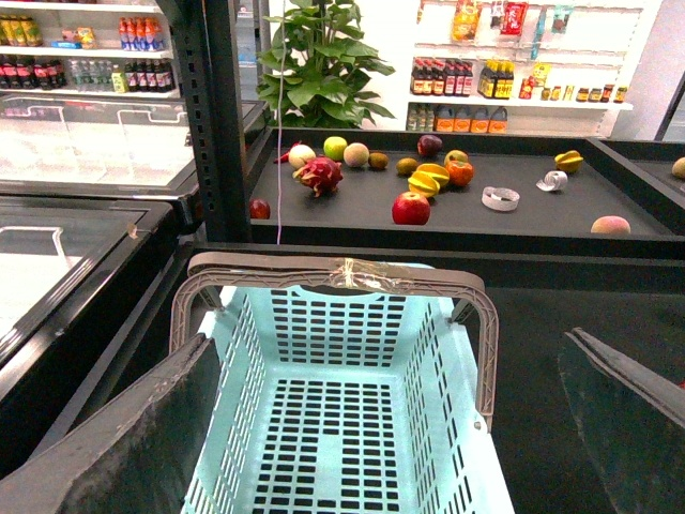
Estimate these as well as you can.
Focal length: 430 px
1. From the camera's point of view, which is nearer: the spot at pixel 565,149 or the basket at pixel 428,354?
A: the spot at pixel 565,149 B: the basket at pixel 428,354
B
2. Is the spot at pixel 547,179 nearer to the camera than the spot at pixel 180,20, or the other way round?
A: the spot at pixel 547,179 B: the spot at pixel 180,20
B
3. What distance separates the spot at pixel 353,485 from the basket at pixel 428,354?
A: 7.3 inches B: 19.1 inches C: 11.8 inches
A
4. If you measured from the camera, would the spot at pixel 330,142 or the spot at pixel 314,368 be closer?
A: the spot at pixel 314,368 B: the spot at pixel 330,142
A
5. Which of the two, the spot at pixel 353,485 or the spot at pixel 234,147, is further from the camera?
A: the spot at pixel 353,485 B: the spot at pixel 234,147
B
